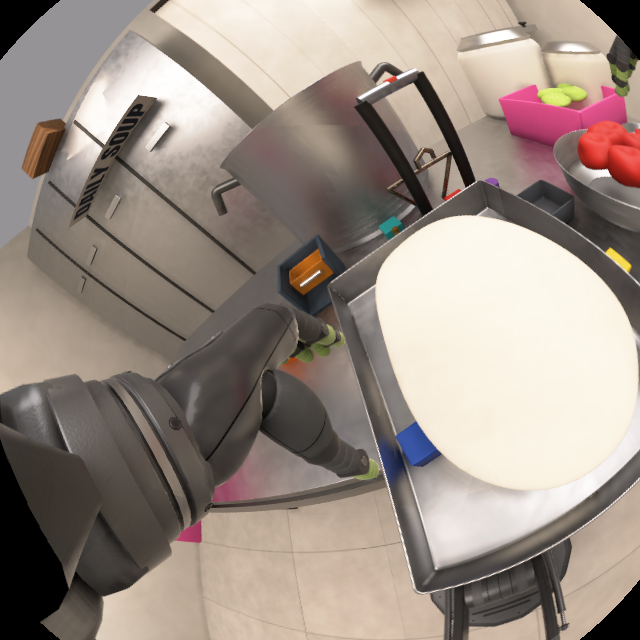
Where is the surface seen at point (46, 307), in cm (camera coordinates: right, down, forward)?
(-256.5, -11.7, 130.0)

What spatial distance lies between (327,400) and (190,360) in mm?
411

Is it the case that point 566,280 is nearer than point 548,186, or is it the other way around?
point 566,280

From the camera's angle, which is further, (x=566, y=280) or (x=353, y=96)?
(x=353, y=96)

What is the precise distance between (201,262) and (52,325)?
167.9cm

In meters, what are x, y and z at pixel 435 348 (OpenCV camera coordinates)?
(0.129, 0.032, 0.256)

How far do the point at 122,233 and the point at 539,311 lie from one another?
6.968 ft

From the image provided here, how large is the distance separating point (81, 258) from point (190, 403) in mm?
2394

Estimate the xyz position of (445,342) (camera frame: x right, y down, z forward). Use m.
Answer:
(0.139, 0.025, 0.250)

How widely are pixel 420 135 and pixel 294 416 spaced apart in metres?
1.838

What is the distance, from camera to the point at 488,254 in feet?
0.864

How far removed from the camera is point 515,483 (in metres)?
0.138

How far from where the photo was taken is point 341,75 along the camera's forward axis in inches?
14.44

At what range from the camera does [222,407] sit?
7.2 cm

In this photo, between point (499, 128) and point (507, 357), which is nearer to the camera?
point (507, 357)

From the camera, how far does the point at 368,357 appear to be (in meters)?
0.452

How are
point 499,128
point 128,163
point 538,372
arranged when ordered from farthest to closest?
point 128,163 → point 499,128 → point 538,372

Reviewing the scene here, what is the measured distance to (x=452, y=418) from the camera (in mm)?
210

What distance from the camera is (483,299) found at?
238mm

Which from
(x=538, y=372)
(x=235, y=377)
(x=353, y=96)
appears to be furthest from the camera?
(x=353, y=96)

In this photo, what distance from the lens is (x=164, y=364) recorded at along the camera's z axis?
2333mm

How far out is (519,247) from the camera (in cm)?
24.0

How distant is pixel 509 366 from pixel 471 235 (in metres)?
0.207
